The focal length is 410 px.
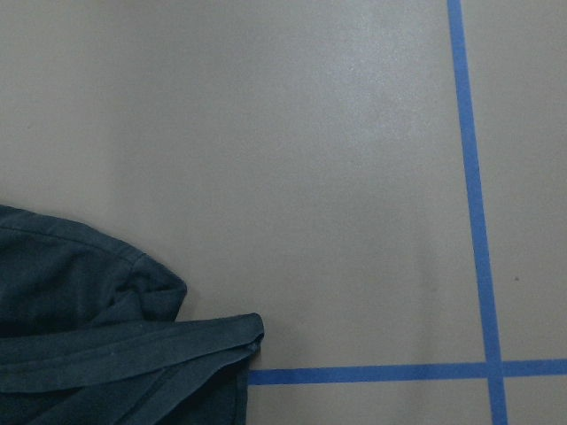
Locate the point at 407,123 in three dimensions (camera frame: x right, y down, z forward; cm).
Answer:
(8.7, -6.3, 29.3)

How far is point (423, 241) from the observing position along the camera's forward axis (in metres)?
0.279

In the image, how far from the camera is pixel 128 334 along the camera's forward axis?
0.261m

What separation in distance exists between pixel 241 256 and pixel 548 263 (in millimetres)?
206

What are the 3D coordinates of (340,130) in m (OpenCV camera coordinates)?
(0.040, -0.058, 0.295)

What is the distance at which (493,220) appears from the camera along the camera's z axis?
0.278 meters

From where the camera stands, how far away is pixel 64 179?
30.4 cm

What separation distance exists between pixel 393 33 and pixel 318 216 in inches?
5.85

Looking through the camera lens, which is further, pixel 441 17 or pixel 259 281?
pixel 441 17

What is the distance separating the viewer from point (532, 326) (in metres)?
0.265

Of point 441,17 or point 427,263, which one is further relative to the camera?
point 441,17

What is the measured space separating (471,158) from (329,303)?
0.141m

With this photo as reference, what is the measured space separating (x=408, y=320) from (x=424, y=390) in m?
0.045

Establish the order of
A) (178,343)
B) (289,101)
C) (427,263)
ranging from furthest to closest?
(289,101) → (427,263) → (178,343)

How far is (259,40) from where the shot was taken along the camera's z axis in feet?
1.019

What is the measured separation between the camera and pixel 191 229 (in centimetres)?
29.1

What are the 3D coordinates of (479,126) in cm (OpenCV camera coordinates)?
(13.7, -6.0, 28.9)

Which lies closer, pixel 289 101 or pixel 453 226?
pixel 453 226

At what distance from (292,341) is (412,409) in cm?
8.7

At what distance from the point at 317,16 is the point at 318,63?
0.038 m

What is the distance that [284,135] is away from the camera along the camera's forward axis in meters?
0.298

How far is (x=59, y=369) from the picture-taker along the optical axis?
27.1 centimetres

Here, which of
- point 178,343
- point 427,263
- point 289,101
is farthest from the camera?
point 289,101
